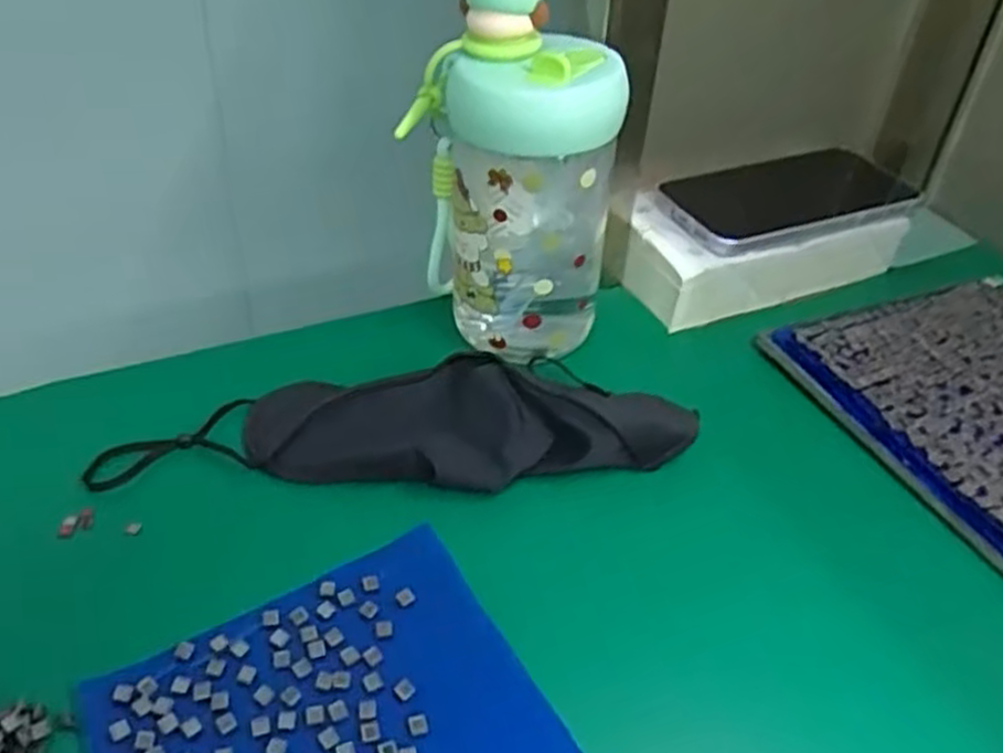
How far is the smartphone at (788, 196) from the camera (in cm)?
51.4
